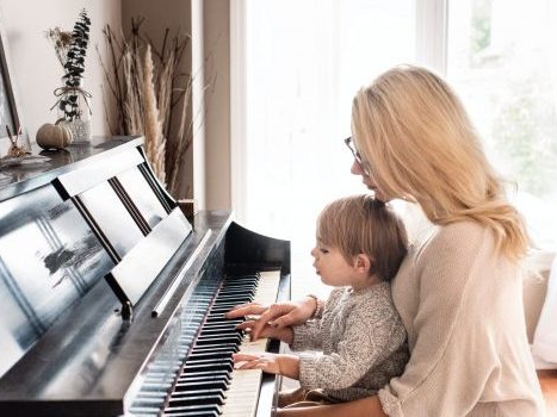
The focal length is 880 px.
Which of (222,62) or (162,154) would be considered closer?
(162,154)

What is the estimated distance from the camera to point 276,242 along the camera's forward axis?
2673 mm

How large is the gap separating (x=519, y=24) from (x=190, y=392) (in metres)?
3.13

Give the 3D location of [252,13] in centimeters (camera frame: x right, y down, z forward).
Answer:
(-12, -87, 394)

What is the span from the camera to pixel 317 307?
2217 millimetres

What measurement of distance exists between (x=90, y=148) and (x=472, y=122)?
0.91 m

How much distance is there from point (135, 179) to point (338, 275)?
60 centimetres

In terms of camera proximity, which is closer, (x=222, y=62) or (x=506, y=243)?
(x=506, y=243)

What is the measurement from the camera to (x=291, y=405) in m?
2.09

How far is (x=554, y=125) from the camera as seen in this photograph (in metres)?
4.21

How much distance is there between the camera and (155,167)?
10.6ft

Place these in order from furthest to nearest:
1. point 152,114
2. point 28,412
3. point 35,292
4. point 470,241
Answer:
point 152,114 > point 470,241 > point 35,292 > point 28,412

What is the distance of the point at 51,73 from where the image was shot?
101 inches

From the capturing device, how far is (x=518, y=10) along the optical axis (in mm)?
4129

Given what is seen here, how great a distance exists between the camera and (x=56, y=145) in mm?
2020

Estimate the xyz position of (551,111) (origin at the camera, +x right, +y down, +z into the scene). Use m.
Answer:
(1.32, -0.47, 4.20)

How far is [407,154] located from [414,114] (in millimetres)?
86

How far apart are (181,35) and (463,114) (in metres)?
1.89

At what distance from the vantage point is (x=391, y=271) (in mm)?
2025

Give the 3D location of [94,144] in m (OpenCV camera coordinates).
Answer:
(-0.46, -0.16, 2.26)

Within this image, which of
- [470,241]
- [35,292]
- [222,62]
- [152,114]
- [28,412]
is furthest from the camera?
[222,62]

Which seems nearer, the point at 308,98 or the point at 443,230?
the point at 443,230

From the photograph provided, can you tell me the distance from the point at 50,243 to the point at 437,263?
29.8 inches
